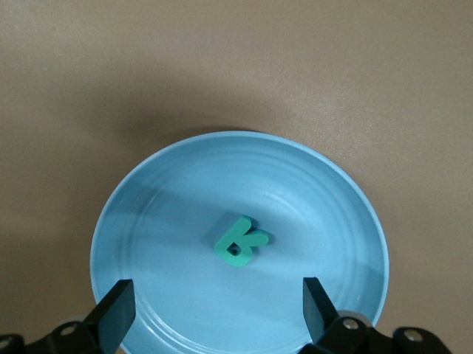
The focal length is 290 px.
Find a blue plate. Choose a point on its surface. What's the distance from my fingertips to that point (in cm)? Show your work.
Where the fingertips would meet: at (219, 282), depth ≈ 16.4 cm
Blue plate: at (340, 222), depth ≈ 19.6 cm
Forward = object depth - fingertip depth = 19.6 - 16.4 = 3.2 cm
Right of the fingertips ≈ 8.1 cm
Down from the fingertips ≈ -2.9 cm
Straight-line distance = √(forward² + right² + down²) = √(3.2² + 8.1² + (-2.9)²) = 9.2 cm
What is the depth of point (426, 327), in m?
0.219
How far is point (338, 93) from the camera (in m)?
0.187
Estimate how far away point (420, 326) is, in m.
0.219
